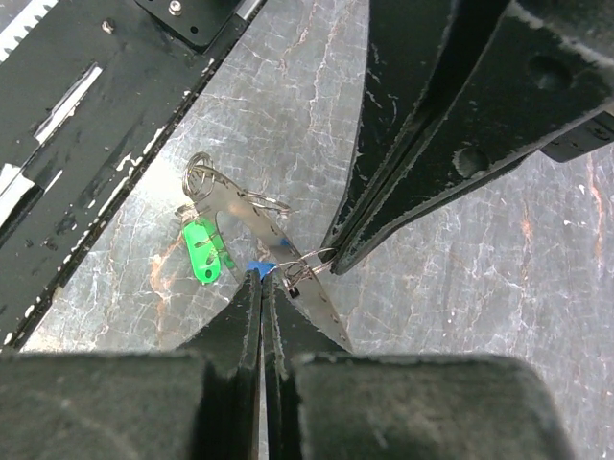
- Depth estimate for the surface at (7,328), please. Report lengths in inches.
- It's about 9.9 in away.
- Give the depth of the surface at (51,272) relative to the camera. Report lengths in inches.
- Roughly 10.5 in.
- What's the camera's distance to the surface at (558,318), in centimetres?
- The surface at (558,318) sits about 43.9 cm away.
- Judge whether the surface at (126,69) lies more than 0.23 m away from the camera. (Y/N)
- Y
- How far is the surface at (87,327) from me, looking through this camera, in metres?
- 0.271 m.
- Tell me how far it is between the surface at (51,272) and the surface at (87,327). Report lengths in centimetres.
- Looks like 4.5 cm.
